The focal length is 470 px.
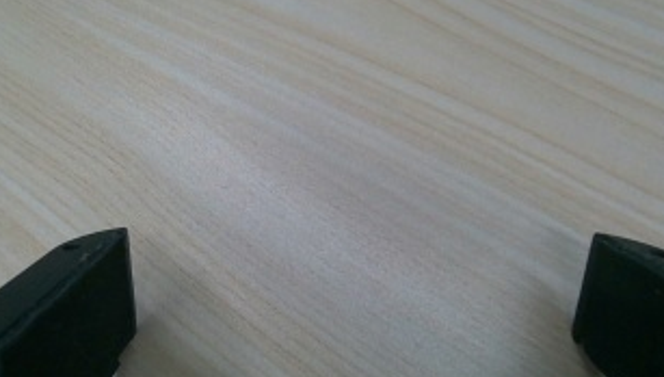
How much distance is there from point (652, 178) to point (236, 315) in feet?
0.346

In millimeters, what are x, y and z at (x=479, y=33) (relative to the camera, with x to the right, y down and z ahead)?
(43, -45, 143)

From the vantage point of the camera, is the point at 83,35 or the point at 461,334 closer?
the point at 461,334

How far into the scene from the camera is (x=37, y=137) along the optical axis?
118 millimetres

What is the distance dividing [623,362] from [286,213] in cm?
7.0

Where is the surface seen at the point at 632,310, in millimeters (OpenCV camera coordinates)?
(45, 19, 72)

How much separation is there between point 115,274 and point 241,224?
0.038 meters

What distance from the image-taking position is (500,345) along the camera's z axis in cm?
9.8

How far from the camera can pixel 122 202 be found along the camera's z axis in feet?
0.361

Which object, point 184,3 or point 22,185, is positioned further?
point 184,3

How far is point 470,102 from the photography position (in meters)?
0.130

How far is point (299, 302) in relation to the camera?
100mm

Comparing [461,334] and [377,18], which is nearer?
[461,334]

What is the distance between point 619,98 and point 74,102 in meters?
0.148

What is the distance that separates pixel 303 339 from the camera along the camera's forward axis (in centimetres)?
9.6

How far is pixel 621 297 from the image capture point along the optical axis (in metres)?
0.074

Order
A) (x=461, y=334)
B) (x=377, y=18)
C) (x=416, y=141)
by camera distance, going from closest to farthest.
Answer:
(x=461, y=334), (x=416, y=141), (x=377, y=18)

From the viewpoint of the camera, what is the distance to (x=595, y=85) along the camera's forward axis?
135mm

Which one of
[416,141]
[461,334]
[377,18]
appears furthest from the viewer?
[377,18]

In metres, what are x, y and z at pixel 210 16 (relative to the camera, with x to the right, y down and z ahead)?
(-0.037, -0.052, 0.143)

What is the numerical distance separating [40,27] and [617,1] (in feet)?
0.579

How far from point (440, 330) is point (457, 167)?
41 millimetres

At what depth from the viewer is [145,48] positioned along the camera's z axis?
135 mm
